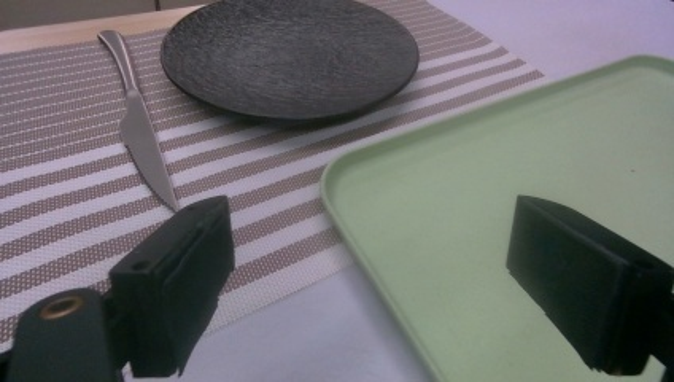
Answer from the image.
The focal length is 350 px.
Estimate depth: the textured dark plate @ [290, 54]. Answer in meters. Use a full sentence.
Along the camera's viewing axis, the textured dark plate @ [290, 54] is 0.302 m out.

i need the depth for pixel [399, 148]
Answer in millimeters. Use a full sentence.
Pixel [399, 148] is at a depth of 236 mm.

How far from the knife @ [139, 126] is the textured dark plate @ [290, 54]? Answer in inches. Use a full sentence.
Measured point to point, the textured dark plate @ [290, 54] and the knife @ [139, 126] are 5.4 in apart.

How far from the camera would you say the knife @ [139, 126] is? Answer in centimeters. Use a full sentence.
From where the picture was taken, the knife @ [139, 126] is about 23.7 cm away.

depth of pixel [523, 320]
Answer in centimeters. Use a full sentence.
The range from the camera to pixel [523, 320] is 16.9 cm.

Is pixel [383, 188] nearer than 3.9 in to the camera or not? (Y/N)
N

